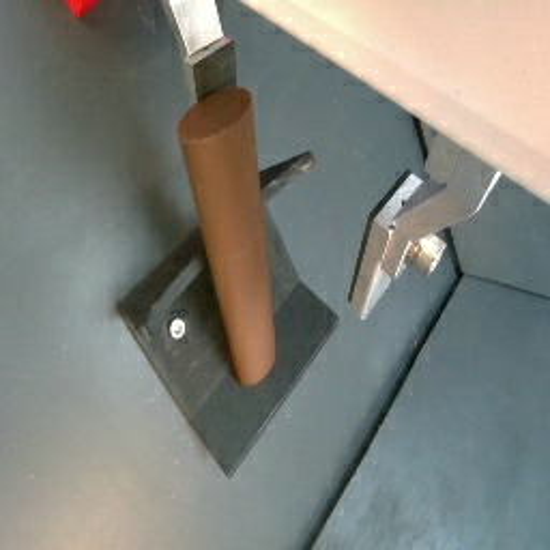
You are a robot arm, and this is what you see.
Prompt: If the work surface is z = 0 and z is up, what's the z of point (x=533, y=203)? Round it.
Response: It's 0.07 m up.

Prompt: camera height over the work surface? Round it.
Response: The camera is at 0.23 m.

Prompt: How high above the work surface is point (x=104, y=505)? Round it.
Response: Its height is 0.00 m.

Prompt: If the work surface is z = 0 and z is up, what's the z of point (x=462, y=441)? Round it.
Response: Its height is 0.06 m.

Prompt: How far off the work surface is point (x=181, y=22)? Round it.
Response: It's 0.10 m up.

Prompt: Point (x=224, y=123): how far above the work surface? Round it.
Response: Its height is 0.11 m.

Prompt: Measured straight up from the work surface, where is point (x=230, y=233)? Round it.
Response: It's 0.09 m up.

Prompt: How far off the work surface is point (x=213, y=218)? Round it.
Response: Its height is 0.09 m.

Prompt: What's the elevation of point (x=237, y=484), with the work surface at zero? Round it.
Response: Its height is 0.00 m.

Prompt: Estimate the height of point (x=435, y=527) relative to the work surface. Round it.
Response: Its height is 0.06 m.

